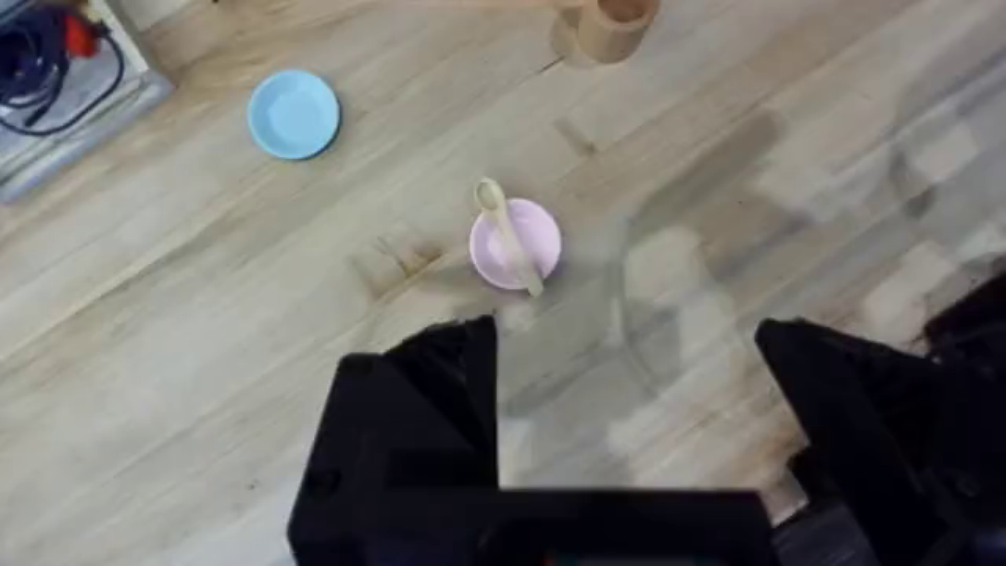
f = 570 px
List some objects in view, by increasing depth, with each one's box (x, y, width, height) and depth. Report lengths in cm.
dark blue cable: [0, 6, 126, 131]; 46.0 cm
gray tray: [0, 0, 173, 203]; 48.2 cm
pink bowl: [470, 198, 91, 91]; 49.9 cm
wooden spoon: [475, 178, 69, 119]; 50.4 cm
light blue plate: [247, 69, 94, 91]; 50.5 cm

